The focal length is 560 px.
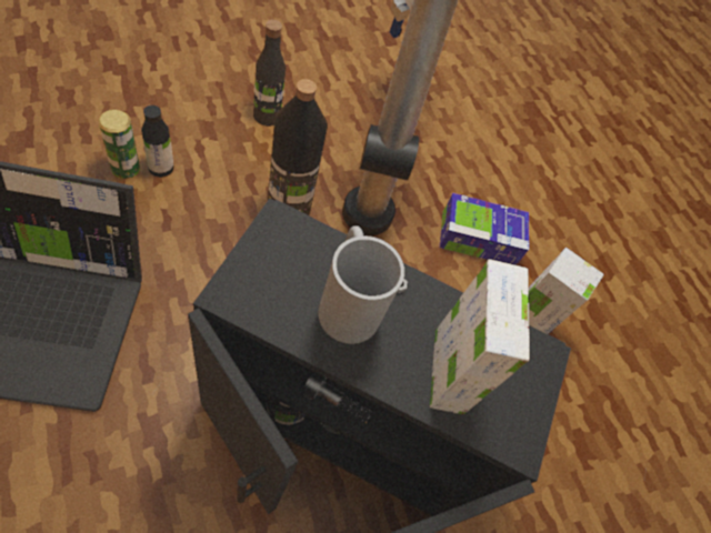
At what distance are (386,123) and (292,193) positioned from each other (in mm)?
212

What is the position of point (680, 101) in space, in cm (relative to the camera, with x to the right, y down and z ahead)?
(89.3, -45.3, 155.2)

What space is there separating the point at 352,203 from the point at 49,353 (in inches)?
23.10

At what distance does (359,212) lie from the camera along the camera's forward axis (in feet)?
3.626

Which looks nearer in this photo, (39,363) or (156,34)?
(39,363)

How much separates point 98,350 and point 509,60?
1224 mm

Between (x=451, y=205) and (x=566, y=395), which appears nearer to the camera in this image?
(x=566, y=395)

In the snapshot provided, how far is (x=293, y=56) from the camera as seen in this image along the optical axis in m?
1.352

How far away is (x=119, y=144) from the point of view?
39.44 inches

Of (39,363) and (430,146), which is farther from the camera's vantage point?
(430,146)

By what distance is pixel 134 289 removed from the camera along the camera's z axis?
961 mm

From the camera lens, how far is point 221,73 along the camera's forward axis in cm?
127.7

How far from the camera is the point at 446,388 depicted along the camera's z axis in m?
0.571

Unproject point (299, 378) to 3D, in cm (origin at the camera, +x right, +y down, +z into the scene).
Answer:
(-7.6, 15.2, 76.9)

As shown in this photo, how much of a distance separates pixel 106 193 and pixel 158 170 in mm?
263

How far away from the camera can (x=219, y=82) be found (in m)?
1.261

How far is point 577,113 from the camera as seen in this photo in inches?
56.75
